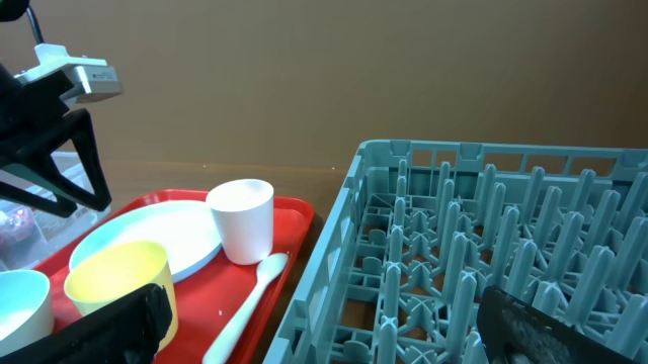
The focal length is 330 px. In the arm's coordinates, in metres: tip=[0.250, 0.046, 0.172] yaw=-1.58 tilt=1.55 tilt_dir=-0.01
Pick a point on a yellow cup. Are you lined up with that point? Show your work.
Yellow cup: at (129, 266)
Going straight down, the gripper lands: below the picture
Offset right in the picture ~ -0.179 m
Offset up in the picture ~ 0.160 m
Picture right, in the arm's axes = (cos(yaw), sin(yaw)) = (cos(-1.58), sin(-1.58)) = (-0.009, -1.000)
Picture up, in the arm's axes = (-sin(yaw), cos(yaw)) = (1.000, -0.009)
Move = offset right * picture right + offset up * picture up = -0.179 * (-0.009, -1.000) + 0.160 * (1.000, -0.009) = (0.162, 0.178) m
Goal = tip + move = (0.250, 0.046) + (0.162, 0.178) = (0.412, 0.224) m
Length of the move = sqrt(0.162**2 + 0.178**2) = 0.241 m
Lined up (within 0.02 m)? 0.241 >= 0.02, so no
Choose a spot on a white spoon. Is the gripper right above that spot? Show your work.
White spoon: at (270, 266)
Going straight down, the gripper lands: below the picture
Offset right in the picture ~ -0.065 m
Offset up in the picture ~ 0.220 m
Picture right, in the arm's axes = (cos(yaw), sin(yaw)) = (cos(-1.58), sin(-1.58)) = (-0.009, -1.000)
Picture up, in the arm's axes = (-sin(yaw), cos(yaw)) = (1.000, -0.009)
Move = offset right * picture right + offset up * picture up = -0.065 * (-0.009, -1.000) + 0.220 * (1.000, -0.009) = (0.221, 0.063) m
Goal = tip + move = (0.250, 0.046) + (0.221, 0.063) = (0.471, 0.109) m
Length of the move = sqrt(0.221**2 + 0.063**2) = 0.230 m
Lined up (within 0.02 m)? 0.230 >= 0.02, so no
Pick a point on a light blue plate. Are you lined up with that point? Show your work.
Light blue plate: at (174, 222)
Going straight down, the gripper lands: below the picture
Offset right in the picture ~ -0.220 m
Offset up in the picture ~ 0.327 m
Picture right, in the arm's axes = (cos(yaw), sin(yaw)) = (cos(-1.58), sin(-1.58)) = (-0.009, -1.000)
Picture up, in the arm's axes = (-sin(yaw), cos(yaw)) = (1.000, -0.009)
Move = offset right * picture right + offset up * picture up = -0.220 * (-0.009, -1.000) + 0.327 * (1.000, -0.009) = (0.329, 0.217) m
Goal = tip + move = (0.250, 0.046) + (0.329, 0.217) = (0.579, 0.263) m
Length of the move = sqrt(0.329**2 + 0.217**2) = 0.394 m
Lined up (within 0.02 m)? 0.394 >= 0.02, so no
